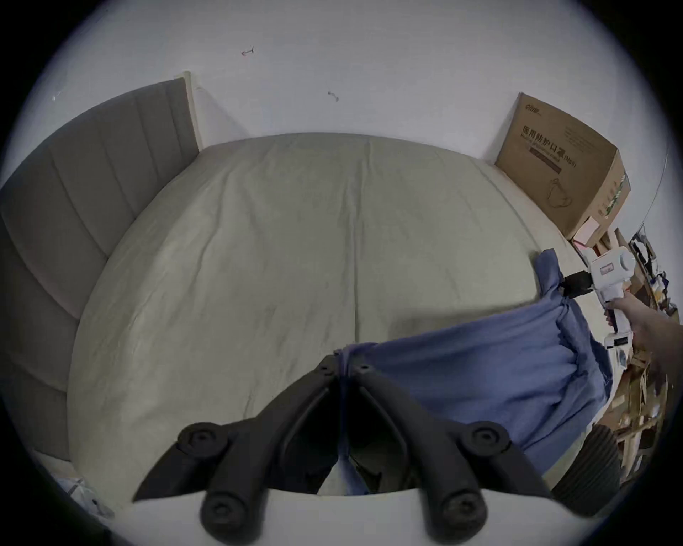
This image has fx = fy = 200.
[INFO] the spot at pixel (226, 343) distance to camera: 20.0 cm
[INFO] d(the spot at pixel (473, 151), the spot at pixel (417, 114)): 38.7 cm
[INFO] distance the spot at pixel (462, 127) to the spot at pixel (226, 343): 117.0 cm
